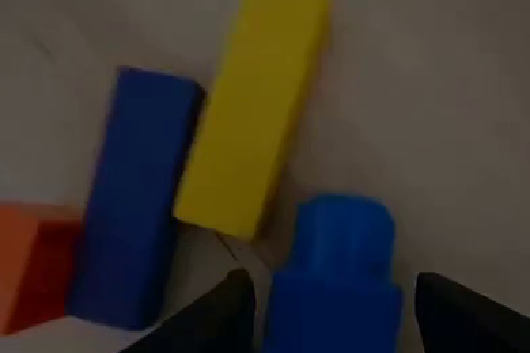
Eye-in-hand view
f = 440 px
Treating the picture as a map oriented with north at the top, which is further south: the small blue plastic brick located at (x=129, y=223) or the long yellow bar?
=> the small blue plastic brick
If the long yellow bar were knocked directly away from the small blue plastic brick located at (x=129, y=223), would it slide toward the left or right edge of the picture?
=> right
